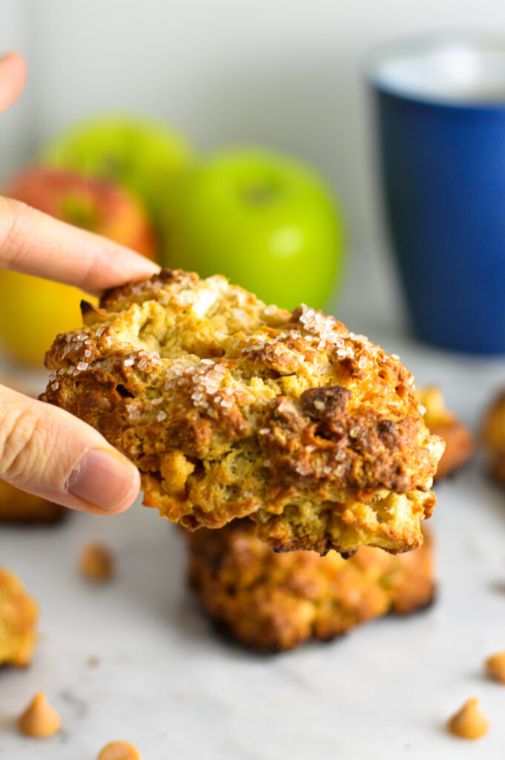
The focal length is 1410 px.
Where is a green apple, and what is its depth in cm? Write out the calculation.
Position in the image: (259, 226)
Edges: (180, 191), (342, 263)
Size in pixels = √((342 − 180)² + (263 − 191)²) = 177 px
True size ≈ 6.6 cm
Depth = focal length × true size / size in pixels = 1410 × 6.6 / 177 = 52.6 cm
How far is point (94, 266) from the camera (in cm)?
35.5
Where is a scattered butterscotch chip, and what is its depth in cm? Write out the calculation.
Position in the image: (39, 718)
Edges: (35, 736), (44, 695)
Size in pixels = √((44 − 35)² + (736 − 695)²) = 42 px
True size ≈ 1.1 cm
Depth = focal length × true size / size in pixels = 1410 × 1.1 / 42 = 36.9 cm
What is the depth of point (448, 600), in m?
0.41
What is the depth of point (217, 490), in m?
0.29
